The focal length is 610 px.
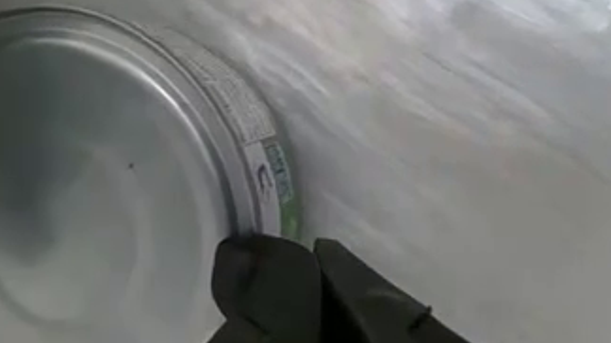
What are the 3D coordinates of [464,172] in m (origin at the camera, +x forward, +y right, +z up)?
(0.119, 0.030, 0.000)

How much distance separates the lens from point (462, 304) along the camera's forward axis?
0.400 ft

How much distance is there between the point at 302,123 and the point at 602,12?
0.058m

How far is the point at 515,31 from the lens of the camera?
0.371 ft

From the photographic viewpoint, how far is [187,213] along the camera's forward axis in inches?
4.20

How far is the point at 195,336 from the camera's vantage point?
11.0cm

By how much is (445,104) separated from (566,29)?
0.079 feet

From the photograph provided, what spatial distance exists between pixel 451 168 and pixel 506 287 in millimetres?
25

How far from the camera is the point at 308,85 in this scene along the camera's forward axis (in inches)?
5.03

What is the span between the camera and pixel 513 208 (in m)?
0.117

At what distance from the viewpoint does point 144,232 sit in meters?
0.110

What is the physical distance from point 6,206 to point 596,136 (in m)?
0.113

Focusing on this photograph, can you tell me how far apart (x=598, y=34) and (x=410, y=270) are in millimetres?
55

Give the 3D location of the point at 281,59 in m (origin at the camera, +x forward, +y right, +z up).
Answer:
(0.129, -0.005, 0.024)

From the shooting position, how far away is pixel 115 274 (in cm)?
11.3

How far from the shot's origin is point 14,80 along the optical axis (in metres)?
0.112

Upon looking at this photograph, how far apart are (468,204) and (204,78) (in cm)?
5.5

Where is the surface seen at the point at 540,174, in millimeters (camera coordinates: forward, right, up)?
(115, 42, 0)
